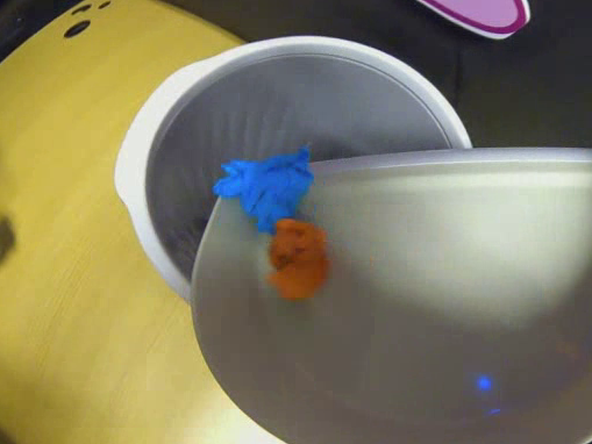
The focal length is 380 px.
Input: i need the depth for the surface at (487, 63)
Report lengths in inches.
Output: 8.9 in.
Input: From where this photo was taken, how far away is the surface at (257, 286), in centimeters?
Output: 18.5 cm.
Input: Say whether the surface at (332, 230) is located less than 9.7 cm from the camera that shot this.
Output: Nope.
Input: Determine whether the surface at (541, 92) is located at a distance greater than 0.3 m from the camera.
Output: Nope.
